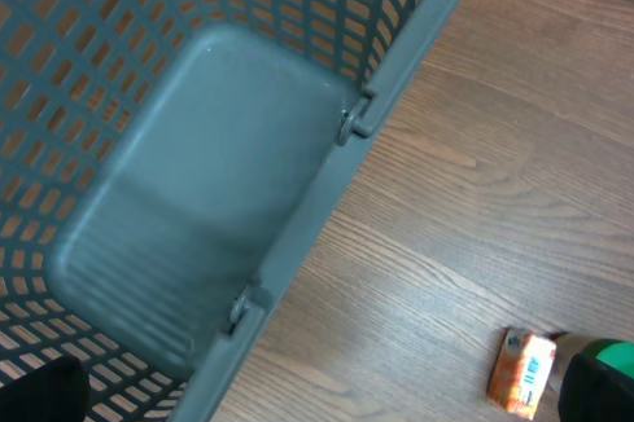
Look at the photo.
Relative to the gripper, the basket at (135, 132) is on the left.
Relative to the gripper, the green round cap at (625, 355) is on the right.
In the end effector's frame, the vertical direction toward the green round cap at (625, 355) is down.
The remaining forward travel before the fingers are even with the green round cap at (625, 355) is 0.199 m.
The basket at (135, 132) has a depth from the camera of 0.470 m.
